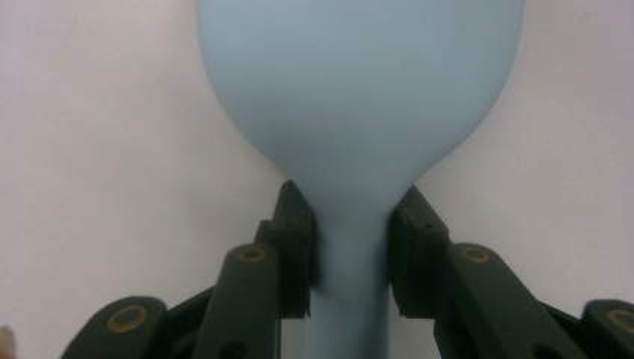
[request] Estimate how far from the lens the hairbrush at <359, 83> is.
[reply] 7.0 cm.
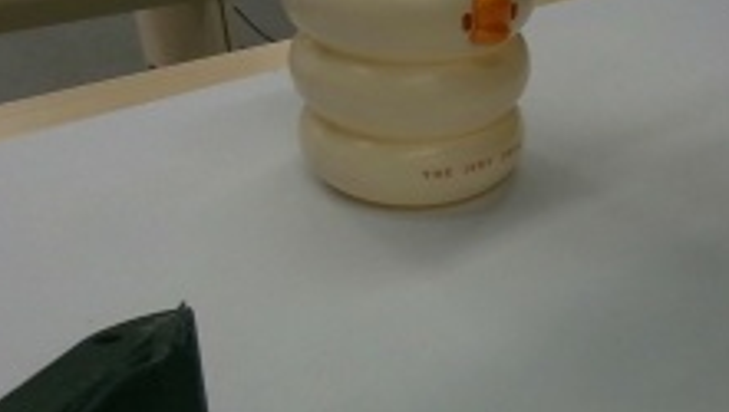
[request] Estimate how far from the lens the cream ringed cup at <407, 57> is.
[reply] 28.0 cm.
